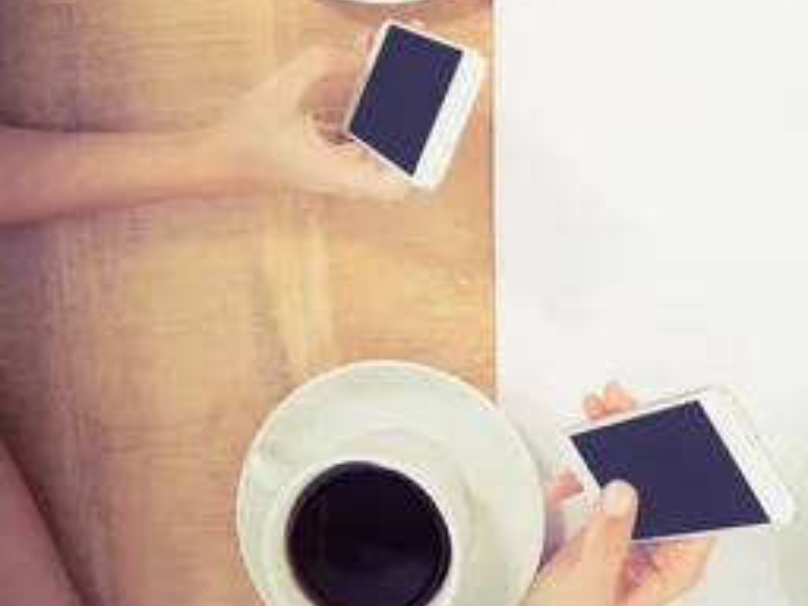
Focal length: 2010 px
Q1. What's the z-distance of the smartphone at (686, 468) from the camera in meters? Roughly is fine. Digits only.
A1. 0.89

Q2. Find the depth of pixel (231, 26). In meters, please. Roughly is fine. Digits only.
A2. 0.99

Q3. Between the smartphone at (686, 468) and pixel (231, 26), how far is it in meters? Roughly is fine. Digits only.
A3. 0.31

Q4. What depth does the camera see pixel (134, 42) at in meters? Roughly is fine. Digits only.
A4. 0.99

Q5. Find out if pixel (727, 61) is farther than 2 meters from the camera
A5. No.

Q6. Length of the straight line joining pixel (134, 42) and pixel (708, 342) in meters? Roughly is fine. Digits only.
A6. 0.32

